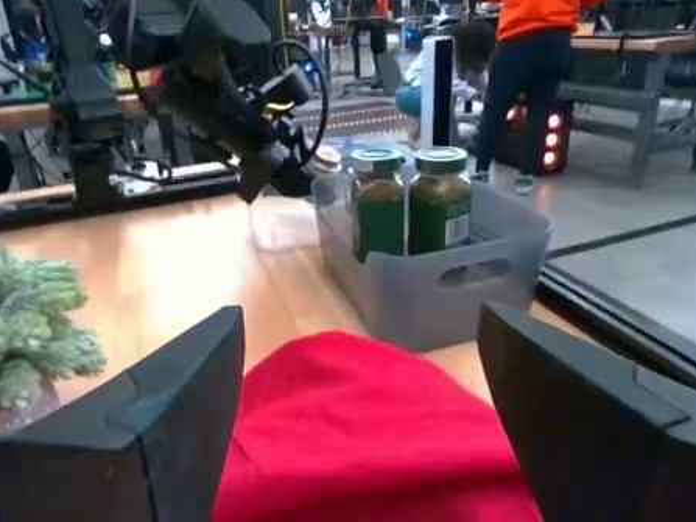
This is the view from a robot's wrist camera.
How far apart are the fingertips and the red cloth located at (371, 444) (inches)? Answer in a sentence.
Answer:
The distance separating the red cloth located at (371, 444) from the fingertips is 5.4 in.
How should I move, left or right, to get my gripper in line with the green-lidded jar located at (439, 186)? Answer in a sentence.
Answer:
With respect to the fingers, the green-lidded jar located at (439, 186) is located on the right.
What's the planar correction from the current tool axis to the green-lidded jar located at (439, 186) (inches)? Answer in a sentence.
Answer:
The in-plane displacement from the gripper axis to the green-lidded jar located at (439, 186) amounts to 3.8 in to the right and 2.1 in down.
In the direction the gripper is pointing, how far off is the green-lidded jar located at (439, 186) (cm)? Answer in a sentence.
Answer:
The axial distance from the jaws to the green-lidded jar located at (439, 186) is 33.7 cm.
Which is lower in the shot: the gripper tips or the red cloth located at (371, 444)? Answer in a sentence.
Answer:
In the shot, the red cloth located at (371, 444) appears lower than the gripper tips.
